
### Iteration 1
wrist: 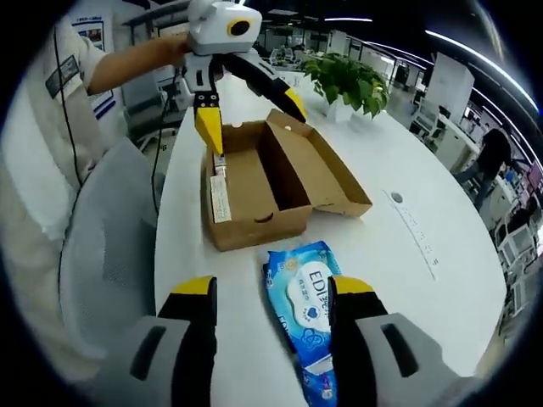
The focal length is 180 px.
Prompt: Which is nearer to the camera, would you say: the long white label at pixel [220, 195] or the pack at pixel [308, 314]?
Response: The pack

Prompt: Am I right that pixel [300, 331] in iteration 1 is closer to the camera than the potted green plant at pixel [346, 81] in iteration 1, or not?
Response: Yes

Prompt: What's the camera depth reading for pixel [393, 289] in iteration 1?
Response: Approximately 25.3 cm


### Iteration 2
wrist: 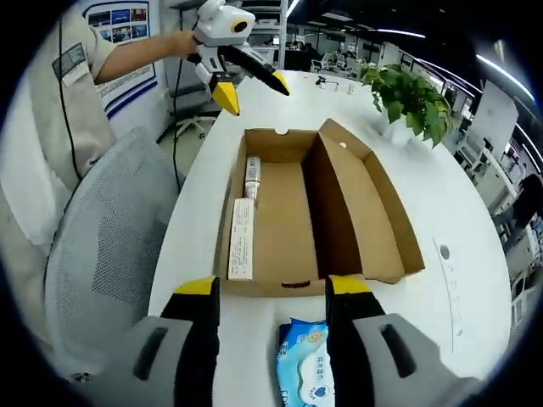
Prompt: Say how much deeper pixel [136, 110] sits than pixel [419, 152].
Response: Approximately 71.3 cm

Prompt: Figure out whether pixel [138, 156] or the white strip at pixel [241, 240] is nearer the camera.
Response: The white strip at pixel [241, 240]

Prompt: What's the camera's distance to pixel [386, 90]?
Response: Approximately 40.6 cm


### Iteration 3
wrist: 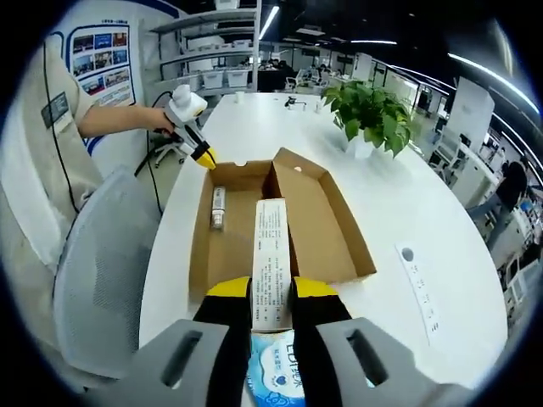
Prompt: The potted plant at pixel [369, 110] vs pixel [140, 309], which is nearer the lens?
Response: Pixel [140, 309]

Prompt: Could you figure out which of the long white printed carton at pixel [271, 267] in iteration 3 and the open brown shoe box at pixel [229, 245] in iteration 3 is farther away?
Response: The open brown shoe box


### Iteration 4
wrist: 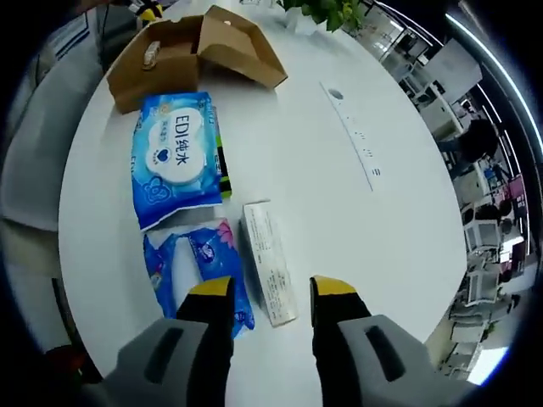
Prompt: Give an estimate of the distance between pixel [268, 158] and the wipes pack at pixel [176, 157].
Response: Approximately 12.6 cm

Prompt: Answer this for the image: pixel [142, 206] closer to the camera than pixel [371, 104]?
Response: Yes

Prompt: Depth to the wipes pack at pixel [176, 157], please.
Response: Approximately 17.5 cm

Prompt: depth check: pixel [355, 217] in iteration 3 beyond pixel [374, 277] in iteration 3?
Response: Yes

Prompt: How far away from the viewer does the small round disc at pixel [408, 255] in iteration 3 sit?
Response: Approximately 33.0 cm

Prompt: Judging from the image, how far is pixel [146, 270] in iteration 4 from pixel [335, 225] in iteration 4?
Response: Approximately 26.0 cm

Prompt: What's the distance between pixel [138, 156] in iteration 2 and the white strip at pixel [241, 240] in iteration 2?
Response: Approximately 26.0 cm

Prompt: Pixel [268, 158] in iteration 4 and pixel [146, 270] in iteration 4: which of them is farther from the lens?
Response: Pixel [268, 158] in iteration 4

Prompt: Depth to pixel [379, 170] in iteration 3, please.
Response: Approximately 59.1 cm

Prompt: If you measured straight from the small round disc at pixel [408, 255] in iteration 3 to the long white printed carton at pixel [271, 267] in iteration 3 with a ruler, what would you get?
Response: Approximately 40.7 cm

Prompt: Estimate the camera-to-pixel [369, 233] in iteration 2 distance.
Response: Approximately 21.8 cm

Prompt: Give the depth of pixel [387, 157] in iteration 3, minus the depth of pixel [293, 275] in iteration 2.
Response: 43.5 cm

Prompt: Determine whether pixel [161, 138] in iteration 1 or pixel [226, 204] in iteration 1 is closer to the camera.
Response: Pixel [226, 204] in iteration 1

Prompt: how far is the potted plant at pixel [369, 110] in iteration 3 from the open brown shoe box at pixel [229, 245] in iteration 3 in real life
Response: Approximately 57.2 cm

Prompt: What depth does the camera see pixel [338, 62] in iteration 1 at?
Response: Approximately 45.4 cm

